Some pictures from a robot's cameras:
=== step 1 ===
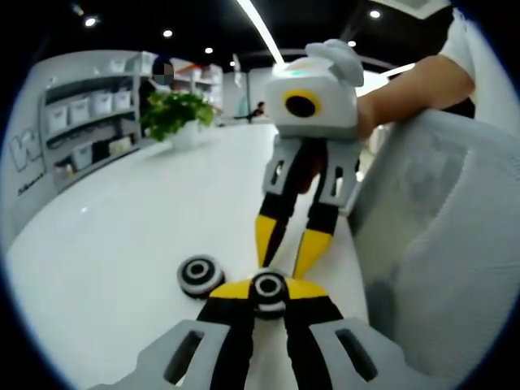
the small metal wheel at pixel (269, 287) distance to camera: 4.8 in
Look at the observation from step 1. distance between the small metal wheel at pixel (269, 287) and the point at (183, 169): 16.9 in
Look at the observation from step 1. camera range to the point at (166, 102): 22.5 in
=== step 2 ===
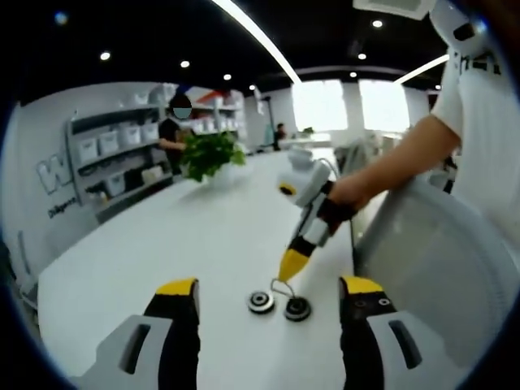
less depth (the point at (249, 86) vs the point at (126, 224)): the point at (126, 224)
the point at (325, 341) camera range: 6.5 in
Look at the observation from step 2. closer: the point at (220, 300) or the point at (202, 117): the point at (220, 300)
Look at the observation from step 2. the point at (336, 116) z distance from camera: 166.8 in
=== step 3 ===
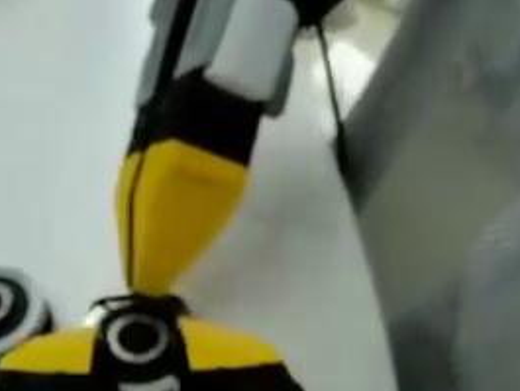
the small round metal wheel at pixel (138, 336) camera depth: 4.9 in
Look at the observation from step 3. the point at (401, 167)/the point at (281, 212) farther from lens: the point at (401, 167)
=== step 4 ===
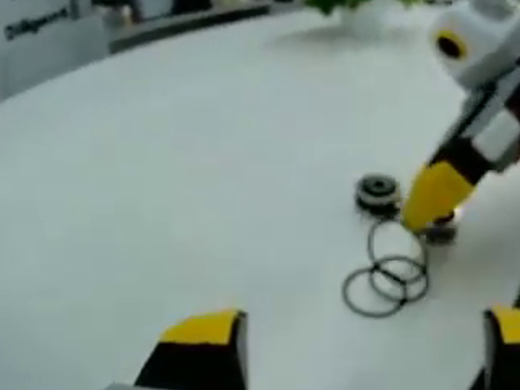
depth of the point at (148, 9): 80.4 in
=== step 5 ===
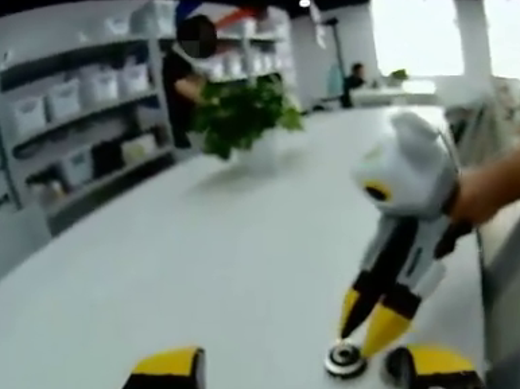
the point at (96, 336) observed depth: 14.1 in
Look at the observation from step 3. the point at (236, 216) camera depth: 8.1 in
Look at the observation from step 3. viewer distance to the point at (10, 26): 17.7 in
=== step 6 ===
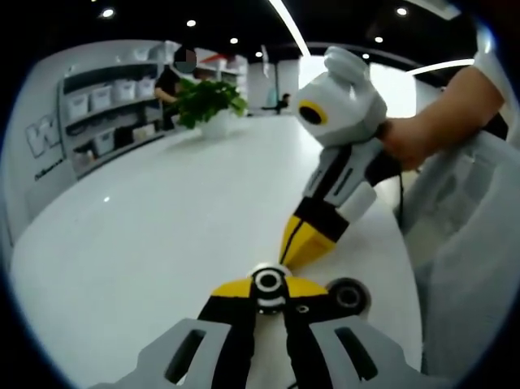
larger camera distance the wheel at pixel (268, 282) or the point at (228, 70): the point at (228, 70)
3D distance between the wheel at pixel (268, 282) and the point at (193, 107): 27.9 in
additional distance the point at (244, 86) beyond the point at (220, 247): 142.3 in
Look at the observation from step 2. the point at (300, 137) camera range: 155.8 in
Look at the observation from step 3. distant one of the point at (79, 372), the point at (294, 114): the point at (294, 114)
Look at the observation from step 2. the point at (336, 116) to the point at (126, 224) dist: 203.1 in
